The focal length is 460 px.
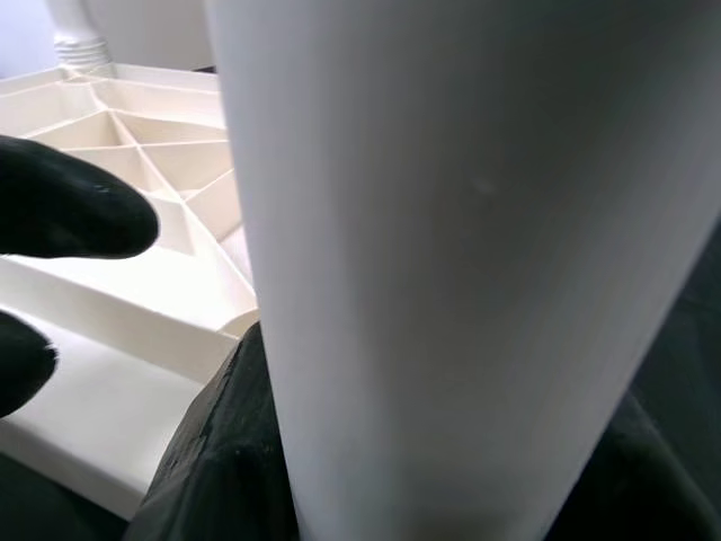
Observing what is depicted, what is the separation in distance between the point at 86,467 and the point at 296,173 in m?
0.150

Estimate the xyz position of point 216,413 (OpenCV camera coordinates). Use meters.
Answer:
(-0.019, 0.019, 0.060)

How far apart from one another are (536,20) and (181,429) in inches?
2.51

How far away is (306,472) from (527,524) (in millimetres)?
29

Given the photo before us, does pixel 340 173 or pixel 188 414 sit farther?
pixel 188 414

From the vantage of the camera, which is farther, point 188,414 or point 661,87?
point 188,414

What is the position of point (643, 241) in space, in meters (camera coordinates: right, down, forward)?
(0.029, -0.002, 0.046)

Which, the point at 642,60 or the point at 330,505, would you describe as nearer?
the point at 642,60

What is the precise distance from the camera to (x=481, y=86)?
37mm

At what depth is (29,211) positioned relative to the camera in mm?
107

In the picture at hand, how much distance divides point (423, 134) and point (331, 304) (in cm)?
2.2

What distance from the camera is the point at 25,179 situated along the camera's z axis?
0.346ft

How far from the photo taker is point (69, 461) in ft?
0.492

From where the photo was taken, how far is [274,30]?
0.039 meters

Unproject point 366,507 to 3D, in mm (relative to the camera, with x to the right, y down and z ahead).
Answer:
(1, 30, 56)

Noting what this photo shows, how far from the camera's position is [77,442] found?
151mm

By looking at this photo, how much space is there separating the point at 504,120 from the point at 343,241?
1.9 centimetres

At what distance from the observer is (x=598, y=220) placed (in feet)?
0.142

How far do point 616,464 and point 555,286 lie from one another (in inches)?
1.13

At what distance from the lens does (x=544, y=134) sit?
1.53 inches

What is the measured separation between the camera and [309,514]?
6.0 cm
